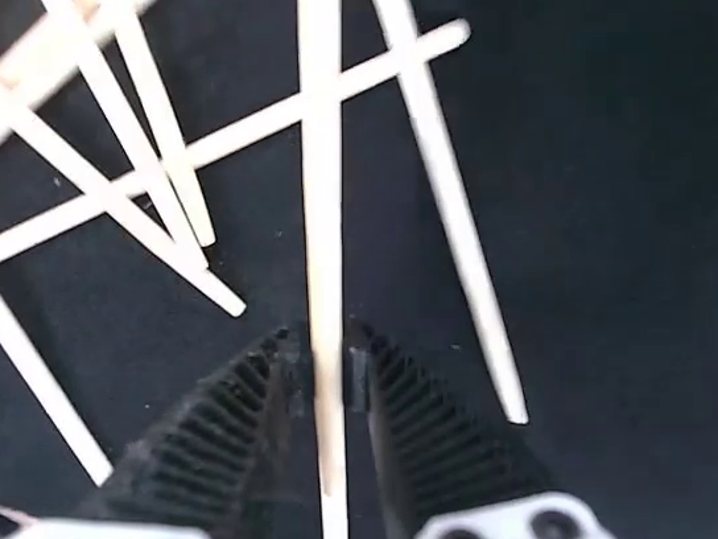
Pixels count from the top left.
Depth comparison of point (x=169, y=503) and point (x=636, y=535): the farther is point (x=636, y=535).
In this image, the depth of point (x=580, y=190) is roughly 6.6 in.
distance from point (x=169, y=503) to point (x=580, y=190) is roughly 5.2 in
